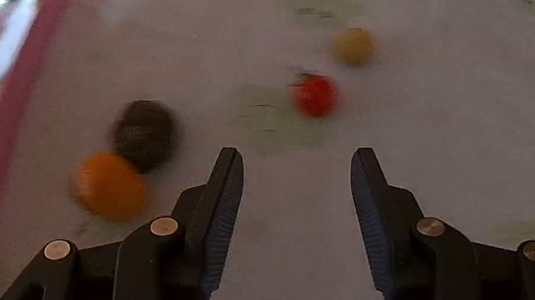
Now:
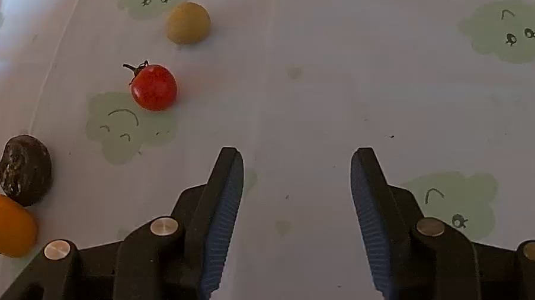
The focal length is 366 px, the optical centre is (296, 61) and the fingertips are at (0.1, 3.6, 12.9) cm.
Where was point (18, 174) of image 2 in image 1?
[146, 139]
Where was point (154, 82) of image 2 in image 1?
[321, 91]
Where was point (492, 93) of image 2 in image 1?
out of view
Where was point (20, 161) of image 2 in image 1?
[152, 128]
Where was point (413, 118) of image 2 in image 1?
[520, 175]
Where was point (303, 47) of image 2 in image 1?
[449, 96]
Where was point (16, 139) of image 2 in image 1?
[145, 103]
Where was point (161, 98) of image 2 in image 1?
[322, 107]
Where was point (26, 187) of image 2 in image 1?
[151, 154]
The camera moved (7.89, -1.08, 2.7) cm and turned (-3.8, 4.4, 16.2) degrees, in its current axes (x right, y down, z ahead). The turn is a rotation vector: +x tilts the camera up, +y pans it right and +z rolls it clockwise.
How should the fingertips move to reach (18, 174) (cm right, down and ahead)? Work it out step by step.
Match in image 1: (146, 139)
Lens distortion: too large to triangulate
Depth ≈ 16.5 cm
Right of the camera ≈ -16.8 cm
Down from the camera ≈ 6.8 cm
Offset = (right, down, depth) − fingertips = (-16.8, 6.8, 16.5) − (0.1, 3.6, 12.9) = (-16.9, 3.2, 3.6) cm
Is that point where the fingertips would close? no
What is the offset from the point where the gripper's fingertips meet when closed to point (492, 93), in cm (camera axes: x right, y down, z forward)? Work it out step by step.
Match in image 1: out of view, so can't triangulate
Depth ≈ 17.4 cm
Right of the camera ≈ 10.4 cm
Down from the camera ≈ 1.7 cm
Offset = (right, down, depth) − fingertips = (10.4, 1.7, 17.4) − (0.1, 3.6, 12.9) = (10.3, -1.9, 4.5) cm
Is that point where the fingertips would close? no
